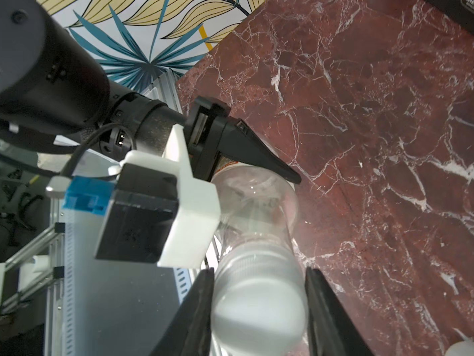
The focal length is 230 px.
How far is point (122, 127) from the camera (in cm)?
15.9
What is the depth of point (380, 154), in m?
0.371
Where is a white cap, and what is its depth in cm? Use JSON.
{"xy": [260, 309], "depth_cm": 7.7}
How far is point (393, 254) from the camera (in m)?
0.327
